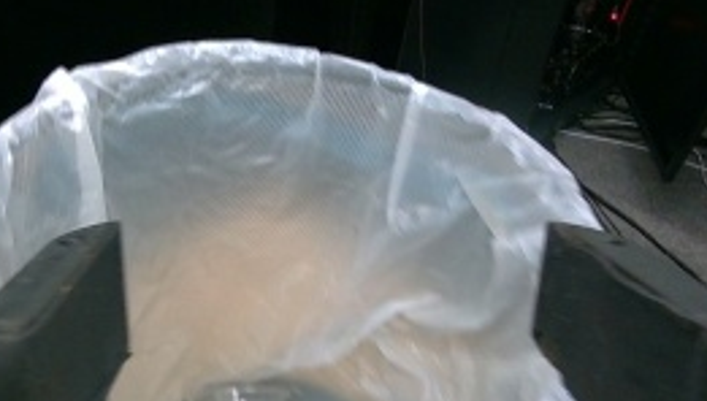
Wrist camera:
Who's farther from the camera here, point (602,242) or point (334,307)?

point (334,307)

What's the range from the camera to the bag at (274,188)? No need to be exact.

~13 inches

For point (629,318) and point (109,98), whose distance to the camera is larger?

point (109,98)

If I'm looking through this camera, how far away is point (120,218)? No need to be exact.

~12 inches

